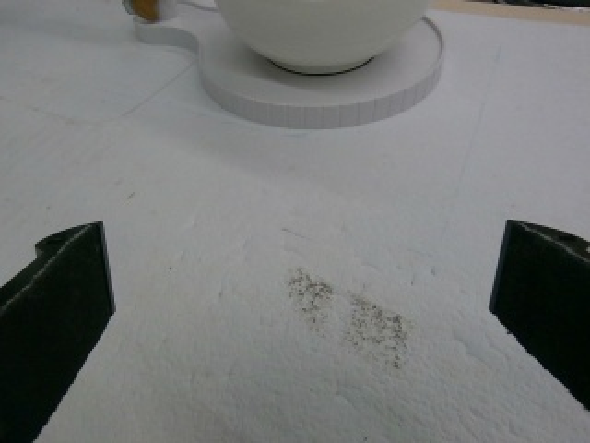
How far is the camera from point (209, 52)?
280 millimetres

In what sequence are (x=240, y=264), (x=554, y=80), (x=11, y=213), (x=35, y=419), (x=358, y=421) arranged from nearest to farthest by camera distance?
1. (x=35, y=419)
2. (x=358, y=421)
3. (x=240, y=264)
4. (x=11, y=213)
5. (x=554, y=80)

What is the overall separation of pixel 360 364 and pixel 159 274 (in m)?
0.090

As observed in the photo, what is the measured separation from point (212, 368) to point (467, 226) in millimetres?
125

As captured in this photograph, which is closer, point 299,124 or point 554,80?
point 299,124

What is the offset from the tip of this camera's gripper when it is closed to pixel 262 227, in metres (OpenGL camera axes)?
(-0.014, 0.003, -0.074)

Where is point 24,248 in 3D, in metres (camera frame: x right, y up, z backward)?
(-0.130, -0.013, -0.180)

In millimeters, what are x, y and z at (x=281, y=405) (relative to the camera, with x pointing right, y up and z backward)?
(-5, -62, -134)

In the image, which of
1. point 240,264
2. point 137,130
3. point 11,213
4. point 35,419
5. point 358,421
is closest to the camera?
point 35,419

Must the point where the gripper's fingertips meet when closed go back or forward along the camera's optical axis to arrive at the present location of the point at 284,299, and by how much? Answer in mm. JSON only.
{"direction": "forward", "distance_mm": 48}

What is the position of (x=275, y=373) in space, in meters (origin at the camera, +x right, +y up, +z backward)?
(-0.007, -0.054, -0.141)

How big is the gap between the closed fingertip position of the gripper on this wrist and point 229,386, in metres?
0.061

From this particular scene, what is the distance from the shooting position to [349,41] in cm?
21.5

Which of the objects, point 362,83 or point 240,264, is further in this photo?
point 362,83

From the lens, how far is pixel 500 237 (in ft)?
0.593

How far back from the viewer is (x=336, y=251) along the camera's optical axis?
0.176 m

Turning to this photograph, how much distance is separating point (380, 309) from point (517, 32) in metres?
0.262

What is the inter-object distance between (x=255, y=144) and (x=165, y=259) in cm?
8.8

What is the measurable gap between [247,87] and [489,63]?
0.535 feet

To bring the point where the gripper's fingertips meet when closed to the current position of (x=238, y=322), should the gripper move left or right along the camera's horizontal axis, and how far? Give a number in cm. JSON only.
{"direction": "left", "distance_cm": 2.0}

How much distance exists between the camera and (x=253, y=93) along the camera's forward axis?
0.241 m

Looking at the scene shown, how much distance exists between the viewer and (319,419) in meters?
0.131

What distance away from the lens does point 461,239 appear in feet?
0.590

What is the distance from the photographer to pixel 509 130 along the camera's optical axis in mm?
230

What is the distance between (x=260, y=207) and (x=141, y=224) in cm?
5.9

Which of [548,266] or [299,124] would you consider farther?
[299,124]

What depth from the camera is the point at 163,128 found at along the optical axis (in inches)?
9.52
